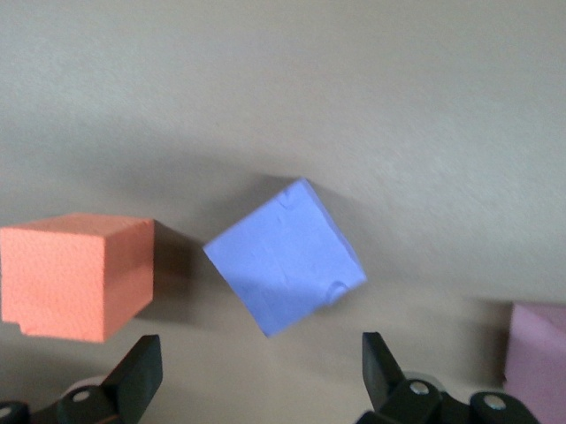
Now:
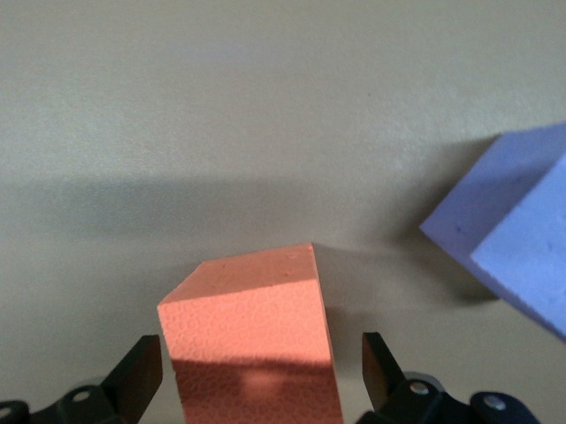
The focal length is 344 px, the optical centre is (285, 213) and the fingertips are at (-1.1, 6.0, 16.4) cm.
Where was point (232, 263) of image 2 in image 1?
[86, 217]
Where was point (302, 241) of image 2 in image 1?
[146, 216]
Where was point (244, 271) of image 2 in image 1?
[82, 223]
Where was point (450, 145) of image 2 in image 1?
[260, 175]
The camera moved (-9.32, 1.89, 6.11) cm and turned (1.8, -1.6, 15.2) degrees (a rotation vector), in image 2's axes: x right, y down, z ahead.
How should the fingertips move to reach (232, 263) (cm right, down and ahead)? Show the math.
Match in image 1: (86, 217)
Lens distortion: small
With the camera's turn undone = (86, 217) rotated by (-1.8, 1.6, -15.2) degrees = (107, 278)
Parallax in x = 107 - 232 = -125 px
Pixels from centre = 107 - 285 = -178 px
Depth = (focal length × move right - pixels from centre × move ahead) / parallax = (344 × (-9.32) - (-178) × 6.11) / (-125) = (-3206.08 - (-1087.58)) / (-125) = -2118.5 / (-125) = 16.9 cm
Right of the camera = (x - centre x) × depth / focal length = (232 - 285) × 16.9 / 344 = -2.6 cm
Down from the camera = (y - centre y) × depth / focal length = (263 - 213) × 16.9 / 344 = 2.5 cm
From the fingertips = (right, down, depth) - fingertips = (-2.6, 2.5, 16.9) - (-1.1, 6.0, 16.4) = (-1.5, -3.5, 0.5) cm
Between the fingers? no
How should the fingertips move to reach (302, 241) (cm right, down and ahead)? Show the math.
Match in image 1: (146, 216)
Lens distortion: small
With the camera's turn undone = (146, 216) rotated by (-1.8, 1.6, -15.2) degrees = (164, 261)
Parallax in x = 164 - 302 = -138 px
Pixels from centre = 164 - 285 = -121 px
Depth = (focal length × move right - pixels from centre × move ahead) / parallax = (344 × (-9.32) - (-121) × 6.11) / (-138) = (-3206.08 - (-739.31)) / (-138) = -2466.77 / (-138) = 17.9 cm
Right of the camera = (x - centre x) × depth / focal length = (302 - 285) × 17.9 / 344 = 0.9 cm
Down from the camera = (y - centre y) × depth / focal length = (241 - 213) × 17.9 / 344 = 1.5 cm
From the fingertips = (right, down, depth) - fingertips = (0.9, 1.5, 17.9) - (-1.1, 6.0, 16.4) = (2.0, -4.5, 1.5) cm
Between the fingers? no
